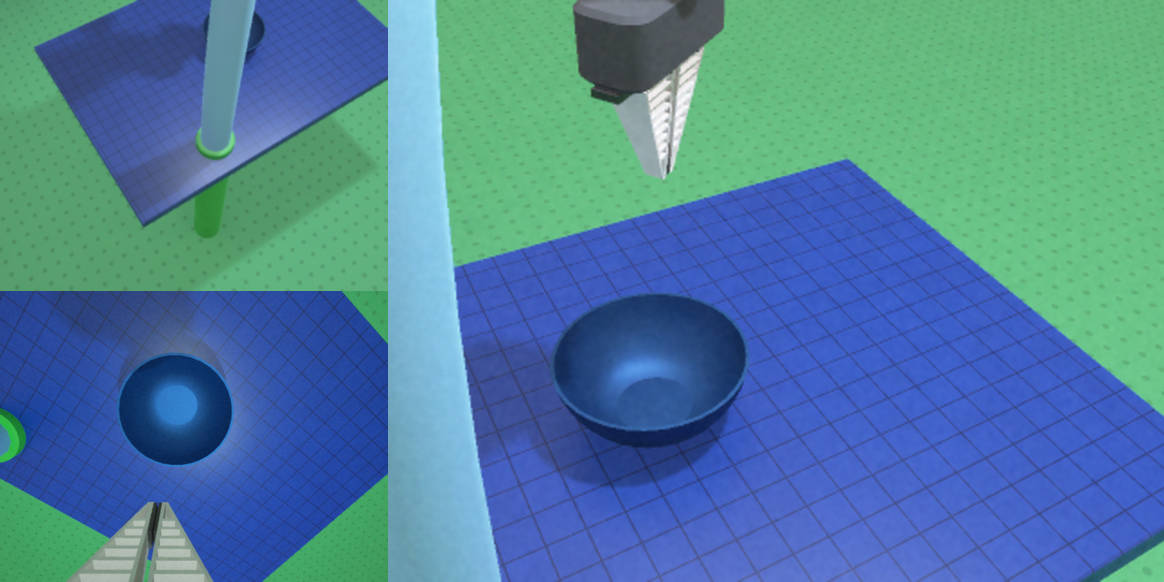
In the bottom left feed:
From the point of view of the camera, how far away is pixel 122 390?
30.6cm

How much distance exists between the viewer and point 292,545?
19.09 inches

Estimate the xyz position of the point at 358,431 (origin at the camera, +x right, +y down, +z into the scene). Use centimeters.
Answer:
(28.4, -0.9, 40.4)

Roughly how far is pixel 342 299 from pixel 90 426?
42.4 cm

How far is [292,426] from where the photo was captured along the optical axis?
15.60 inches

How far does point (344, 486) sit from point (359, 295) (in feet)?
2.79

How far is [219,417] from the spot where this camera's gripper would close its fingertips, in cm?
22.1

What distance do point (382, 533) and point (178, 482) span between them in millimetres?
1446

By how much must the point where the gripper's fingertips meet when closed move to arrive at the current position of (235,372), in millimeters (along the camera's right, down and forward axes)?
(88, -149, 207)

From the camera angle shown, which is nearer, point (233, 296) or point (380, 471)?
point (233, 296)

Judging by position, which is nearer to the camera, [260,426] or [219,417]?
[219,417]

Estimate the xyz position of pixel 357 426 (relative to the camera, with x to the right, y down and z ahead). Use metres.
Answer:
(0.280, -0.018, 0.401)

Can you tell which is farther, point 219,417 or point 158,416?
point 158,416

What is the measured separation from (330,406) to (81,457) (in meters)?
0.43

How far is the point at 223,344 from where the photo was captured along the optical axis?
1.145 ft

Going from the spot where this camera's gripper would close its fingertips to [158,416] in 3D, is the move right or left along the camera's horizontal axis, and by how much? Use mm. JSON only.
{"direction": "left", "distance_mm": 33}

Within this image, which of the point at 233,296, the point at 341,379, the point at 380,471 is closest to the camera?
the point at 233,296

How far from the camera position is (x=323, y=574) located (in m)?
1.38

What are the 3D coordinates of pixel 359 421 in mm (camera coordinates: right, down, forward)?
(282, -25, 398)

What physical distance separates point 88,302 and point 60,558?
1.39 meters

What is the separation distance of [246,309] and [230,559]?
466 millimetres

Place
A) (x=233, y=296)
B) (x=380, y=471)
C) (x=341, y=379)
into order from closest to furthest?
(x=233, y=296) < (x=341, y=379) < (x=380, y=471)

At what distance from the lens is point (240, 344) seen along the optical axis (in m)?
0.35

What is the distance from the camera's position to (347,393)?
1.250ft

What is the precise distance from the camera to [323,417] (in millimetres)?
394

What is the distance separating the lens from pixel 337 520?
1.25 m
